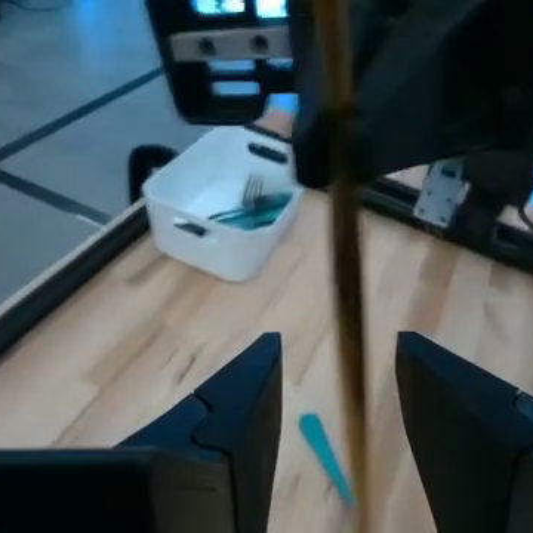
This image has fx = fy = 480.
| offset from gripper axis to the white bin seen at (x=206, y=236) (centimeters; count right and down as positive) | (-11, 9) |
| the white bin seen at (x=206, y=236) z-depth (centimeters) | 53 |
